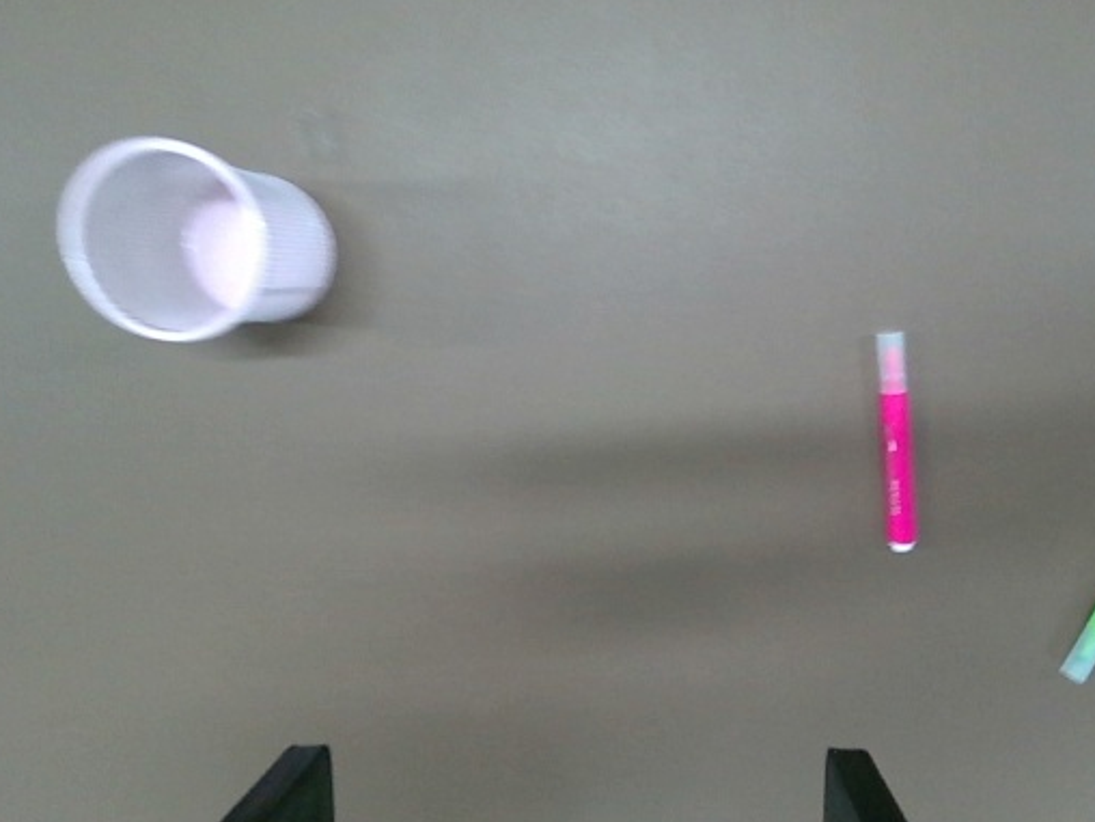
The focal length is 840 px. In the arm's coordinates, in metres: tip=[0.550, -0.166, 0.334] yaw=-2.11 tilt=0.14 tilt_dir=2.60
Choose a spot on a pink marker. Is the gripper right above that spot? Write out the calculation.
Pink marker: pixel (897, 441)
Going straight down, the gripper lands at: (616, 427)
Error right in the picture ≈ 0.165 m
Error up in the picture ≈ -0.011 m
Picture right, in the arm's axes = (cos(yaw), sin(yaw)) = (cos(-2.11), sin(-2.11)) = (-0.513, -0.858)
Picture up, in the arm's axes = (-sin(yaw), cos(yaw)) = (0.858, -0.513)
Move = error right × picture right + error up × picture up = 0.165 × (-0.513, -0.858) + (-0.011) × (0.858, -0.513) = (-0.094, -0.136) m
Target = tip + move = (0.550, -0.166) + (-0.094, -0.136) = (0.456, -0.302) m
Distance to move = √((-0.094)² + (-0.136)²) = 0.165 m
Lined up (within 0.02 m)? 0.165 ≥ 0.02, so no
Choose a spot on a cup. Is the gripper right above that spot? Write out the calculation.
Cup: pixel (184, 247)
Going straight down, the gripper lands at: (616, 427)
Error right in the picture ≈ -0.236 m
Error up in the picture ≈ 0.110 m
Picture right, in the arm's axes = (cos(yaw), sin(yaw)) = (cos(-2.11), sin(-2.11)) = (-0.513, -0.858)
Picture up, in the arm's axes = (-sin(yaw), cos(yaw)) = (0.858, -0.513)
Move = error right × picture right + error up × picture up = -0.236 × (-0.513, -0.858) + 0.110 × (0.858, -0.513) = (0.215, 0.146) m
Target = tip + move = (0.550, -0.166) + (0.215, 0.146) = (0.765, -0.020) m
Distance to move = √(0.215² + 0.146²) = 0.260 m
Lined up (within 0.02 m)? 0.260 ≥ 0.02, so no
